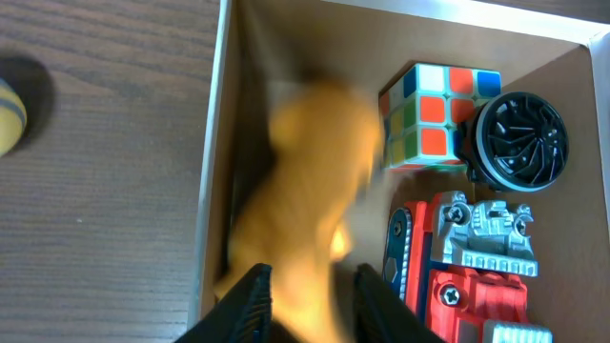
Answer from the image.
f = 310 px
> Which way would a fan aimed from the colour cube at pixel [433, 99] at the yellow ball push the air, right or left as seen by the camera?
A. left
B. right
A
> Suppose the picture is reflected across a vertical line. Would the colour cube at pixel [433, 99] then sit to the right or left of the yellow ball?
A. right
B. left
B
